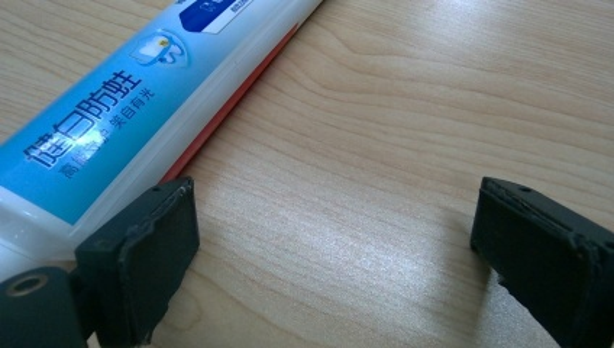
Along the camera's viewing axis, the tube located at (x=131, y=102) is 87 millimetres out.
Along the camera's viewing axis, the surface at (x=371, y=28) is 149 millimetres out.
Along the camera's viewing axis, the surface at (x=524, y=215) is 69 millimetres out.
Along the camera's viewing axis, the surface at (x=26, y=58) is 141 millimetres out.
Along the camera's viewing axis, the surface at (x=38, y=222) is 72 millimetres out.
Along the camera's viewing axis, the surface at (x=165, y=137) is 92 millimetres out.
